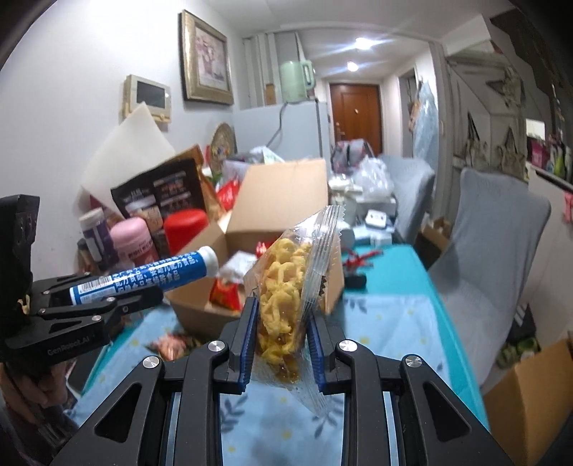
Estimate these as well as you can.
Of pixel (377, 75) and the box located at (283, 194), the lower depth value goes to the box located at (283, 194).
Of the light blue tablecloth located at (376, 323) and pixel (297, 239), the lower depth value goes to pixel (297, 239).
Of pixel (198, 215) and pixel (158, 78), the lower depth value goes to pixel (198, 215).
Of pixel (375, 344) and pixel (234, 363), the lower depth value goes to pixel (234, 363).
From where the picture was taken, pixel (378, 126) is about 323.6 centimetres away.
